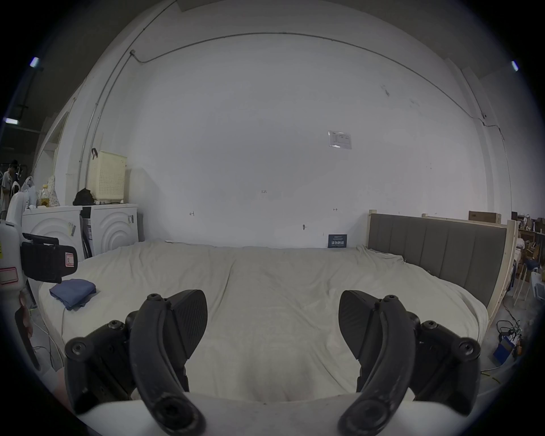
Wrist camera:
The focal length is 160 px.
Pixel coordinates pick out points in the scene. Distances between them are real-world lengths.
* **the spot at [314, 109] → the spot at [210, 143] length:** 1.02 meters
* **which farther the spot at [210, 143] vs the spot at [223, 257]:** The spot at [210, 143]
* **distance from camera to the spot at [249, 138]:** 1.28 meters
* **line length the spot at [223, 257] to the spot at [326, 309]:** 0.71 meters
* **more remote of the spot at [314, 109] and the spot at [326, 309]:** The spot at [314, 109]
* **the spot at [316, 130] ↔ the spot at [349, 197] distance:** 0.67 meters
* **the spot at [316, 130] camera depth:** 1.27 meters
